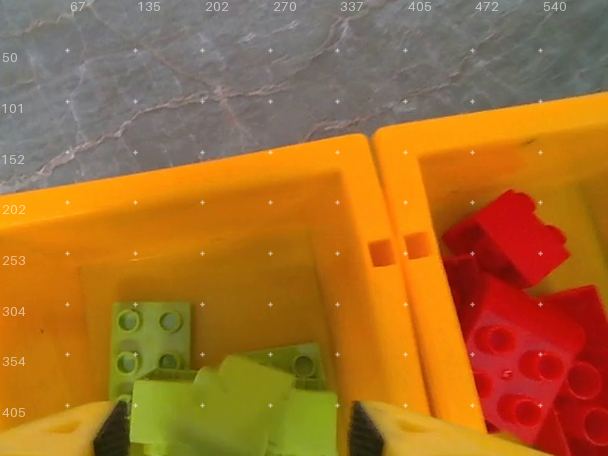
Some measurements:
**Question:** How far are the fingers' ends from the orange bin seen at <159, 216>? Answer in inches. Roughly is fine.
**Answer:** 3 in.

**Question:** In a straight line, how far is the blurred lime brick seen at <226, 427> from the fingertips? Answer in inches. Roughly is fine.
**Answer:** 2 in.

